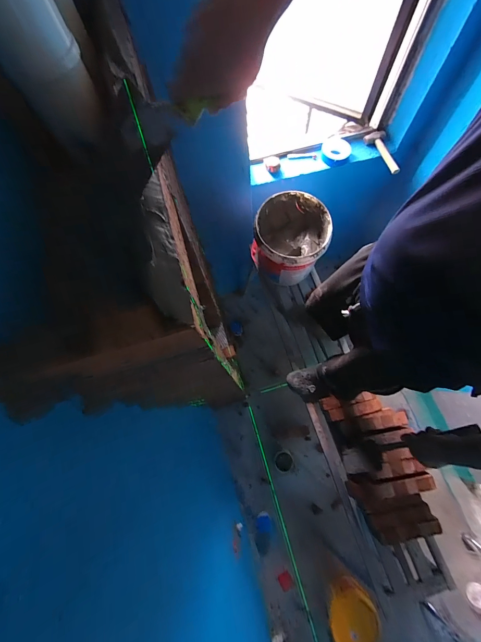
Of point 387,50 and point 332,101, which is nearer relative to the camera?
point 387,50

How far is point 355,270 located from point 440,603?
1.84 meters

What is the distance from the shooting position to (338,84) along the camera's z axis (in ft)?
4.20

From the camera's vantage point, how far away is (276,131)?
2.01 meters

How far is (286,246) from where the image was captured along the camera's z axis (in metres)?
1.27

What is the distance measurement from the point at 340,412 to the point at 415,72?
1.42m

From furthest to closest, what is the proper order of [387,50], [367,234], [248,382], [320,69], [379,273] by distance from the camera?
1. [248,382]
2. [367,234]
3. [320,69]
4. [387,50]
5. [379,273]

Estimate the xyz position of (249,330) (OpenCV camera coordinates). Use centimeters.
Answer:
(7.6, 5.6, 219.5)

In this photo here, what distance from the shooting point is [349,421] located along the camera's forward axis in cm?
112.5

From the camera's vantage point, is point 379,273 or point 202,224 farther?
point 202,224

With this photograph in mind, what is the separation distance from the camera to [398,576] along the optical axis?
105.7 cm

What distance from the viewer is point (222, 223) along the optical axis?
138.8 centimetres

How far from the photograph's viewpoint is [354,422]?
3.671 feet

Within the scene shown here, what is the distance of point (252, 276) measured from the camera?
175.4 cm

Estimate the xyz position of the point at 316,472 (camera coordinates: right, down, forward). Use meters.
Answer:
(0.459, 0.886, 1.758)

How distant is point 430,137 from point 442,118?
7.8 centimetres

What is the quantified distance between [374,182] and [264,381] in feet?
4.42

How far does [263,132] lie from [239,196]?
979 millimetres

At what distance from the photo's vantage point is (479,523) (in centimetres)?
156.5

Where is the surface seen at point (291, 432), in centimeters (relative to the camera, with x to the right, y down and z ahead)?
(33.1, 70.2, 188.8)

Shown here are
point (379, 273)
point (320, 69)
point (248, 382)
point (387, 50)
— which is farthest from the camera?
point (248, 382)

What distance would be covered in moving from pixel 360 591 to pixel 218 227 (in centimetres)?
191.2

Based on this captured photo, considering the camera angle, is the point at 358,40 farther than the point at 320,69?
No
